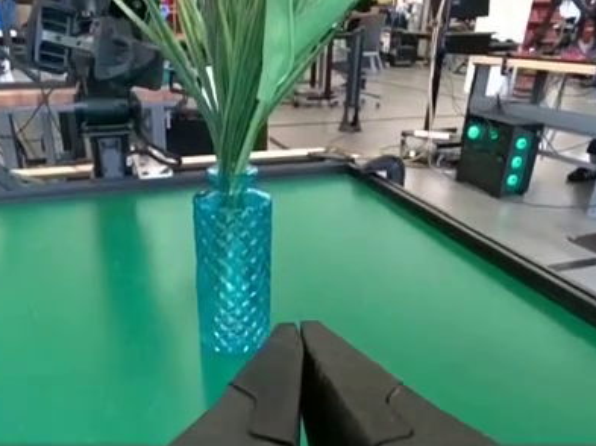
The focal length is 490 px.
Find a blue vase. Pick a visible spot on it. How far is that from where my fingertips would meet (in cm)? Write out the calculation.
Where the fingertips would meet: at (289, 351), depth: about 10.9 cm
Blue vase: at (231, 207), depth: about 32.8 cm
Ahead = object depth - fingertip depth = 32.8 - 10.9 = 21.9 cm
Right of the fingertips: about -1.8 cm
Down from the fingertips: about -5.9 cm
Straight-line distance = sqrt(ahead^2 + right^2 + down^2) = sqrt(21.9^2 + (-1.8)^2 + (-5.9)^2) = 22.8 cm
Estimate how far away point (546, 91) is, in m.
3.18
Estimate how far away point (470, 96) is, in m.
3.53
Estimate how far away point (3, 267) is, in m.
0.48
